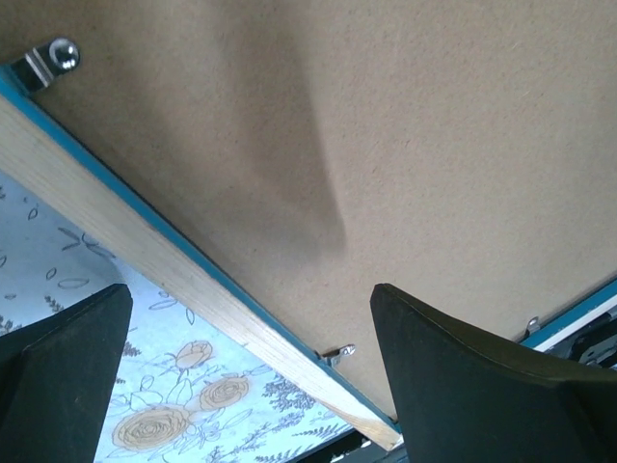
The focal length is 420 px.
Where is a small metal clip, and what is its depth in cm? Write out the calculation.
Location: (48, 62)
Opposite edges: (16, 82), (76, 45)
Apparent span = sqrt((76 - 16)^2 + (82 - 45)^2) = 70 px
True span: about 1.6 cm
Depth = focal length * true span / apparent span = 420 * 1.6 / 70 = 9.6 cm
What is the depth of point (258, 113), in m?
0.124
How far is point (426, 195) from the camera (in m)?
0.171
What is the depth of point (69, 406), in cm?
9.9
